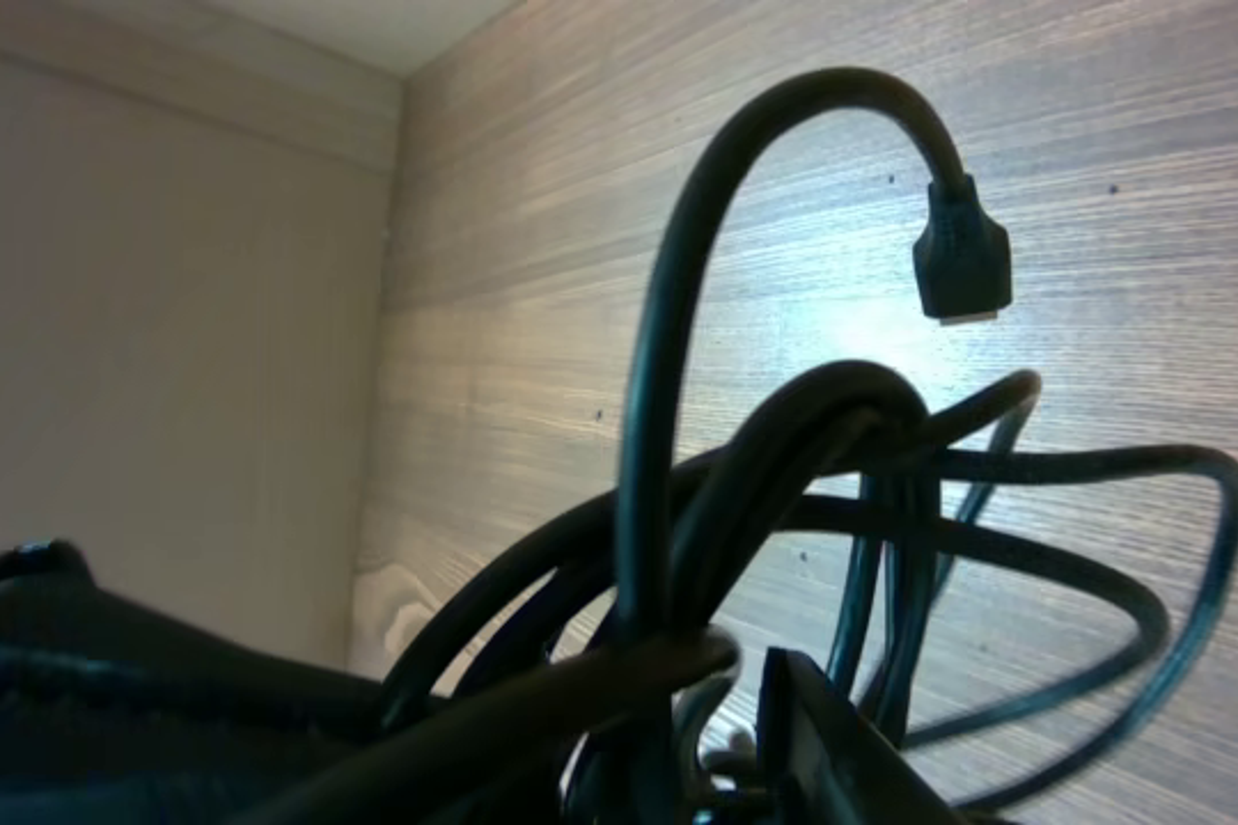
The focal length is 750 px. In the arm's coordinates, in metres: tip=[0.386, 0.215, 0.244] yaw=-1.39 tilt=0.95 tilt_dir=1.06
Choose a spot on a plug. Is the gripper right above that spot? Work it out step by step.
Plug: pixel (961, 250)
Spot straight below the gripper: (1185, 566)
Error right in the image ≈ 0.000 m
Error up in the image ≈ 0.078 m
Image right, in the arm's axes = (cos(yaw), sin(yaw)) = (cos(-1.39), sin(-1.39)) = (0.180, -0.984)
Image up, in the arm's axes = (-sin(yaw), cos(yaw)) = (0.984, 0.180)
Move = error right × image right + error up × image up = 0.000 × (0.180, -0.984) + 0.078 × (0.984, 0.180) = (0.077, 0.014) m
New position = tip + move = (0.386, 0.215) + (0.077, 0.014) = (0.463, 0.229) m
Distance to move = √(0.077² + 0.014²) = 0.078 m
Lined up (within 0.02 m)? 0.078 ≥ 0.02, so no
